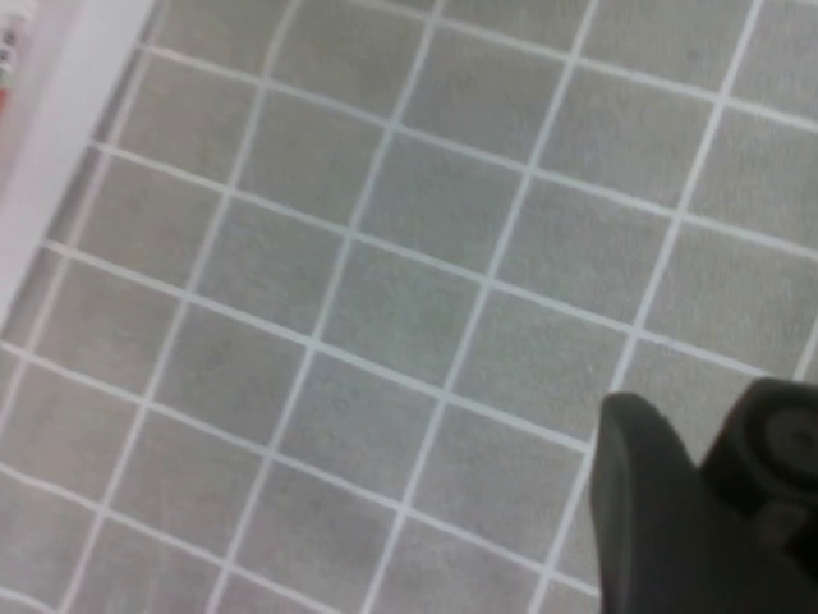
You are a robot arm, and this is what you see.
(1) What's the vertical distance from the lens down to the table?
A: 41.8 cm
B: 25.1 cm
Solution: B
